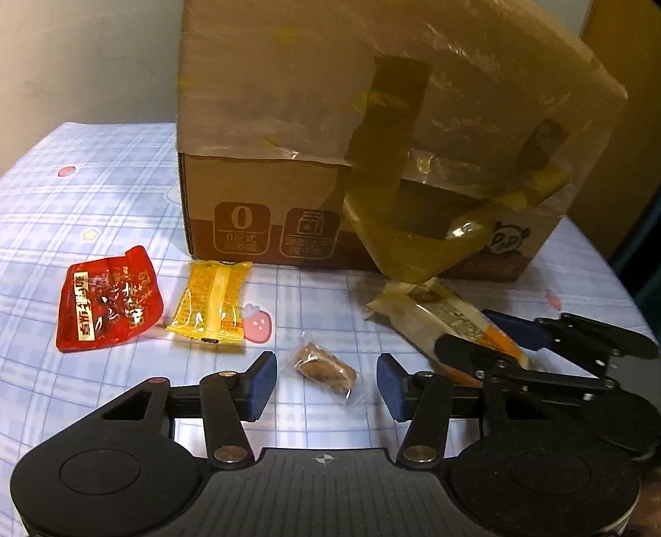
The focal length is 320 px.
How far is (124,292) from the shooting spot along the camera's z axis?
0.184 meters

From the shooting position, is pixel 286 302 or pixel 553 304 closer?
pixel 286 302

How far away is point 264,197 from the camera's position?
196mm

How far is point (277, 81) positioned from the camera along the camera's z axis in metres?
0.143

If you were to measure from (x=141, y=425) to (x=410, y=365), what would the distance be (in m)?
0.174

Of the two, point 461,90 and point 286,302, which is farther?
point 286,302

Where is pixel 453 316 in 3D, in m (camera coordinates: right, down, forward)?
(0.078, 0.030, 0.194)

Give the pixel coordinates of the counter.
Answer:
(40,233)

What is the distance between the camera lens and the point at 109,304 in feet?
0.585

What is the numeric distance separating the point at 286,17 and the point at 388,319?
198 mm

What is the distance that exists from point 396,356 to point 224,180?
0.512 feet

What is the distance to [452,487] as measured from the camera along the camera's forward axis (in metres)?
0.048

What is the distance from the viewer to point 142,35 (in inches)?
30.37

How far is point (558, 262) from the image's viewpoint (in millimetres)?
346

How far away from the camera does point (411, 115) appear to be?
16.1 centimetres

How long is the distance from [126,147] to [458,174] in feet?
1.281

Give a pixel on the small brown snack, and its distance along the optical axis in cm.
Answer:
(324, 369), 18.0 cm

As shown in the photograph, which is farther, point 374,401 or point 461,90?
point 374,401

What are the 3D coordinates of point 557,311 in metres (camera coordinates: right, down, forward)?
(0.238, 0.043, 0.275)
